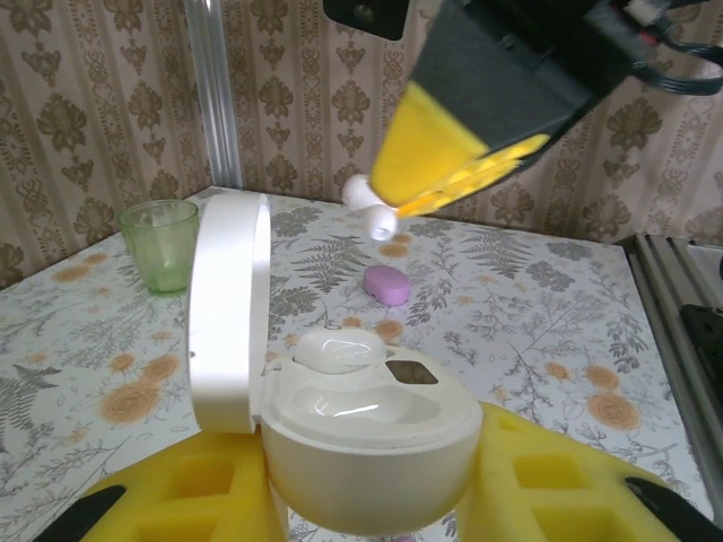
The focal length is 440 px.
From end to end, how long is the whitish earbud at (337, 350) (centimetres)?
1.8 cm
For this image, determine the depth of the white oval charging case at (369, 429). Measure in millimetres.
67 mm
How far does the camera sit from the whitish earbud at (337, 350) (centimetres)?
8.6 cm
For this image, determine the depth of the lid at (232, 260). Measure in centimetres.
6.7 cm
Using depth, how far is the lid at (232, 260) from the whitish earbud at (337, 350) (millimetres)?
30 mm
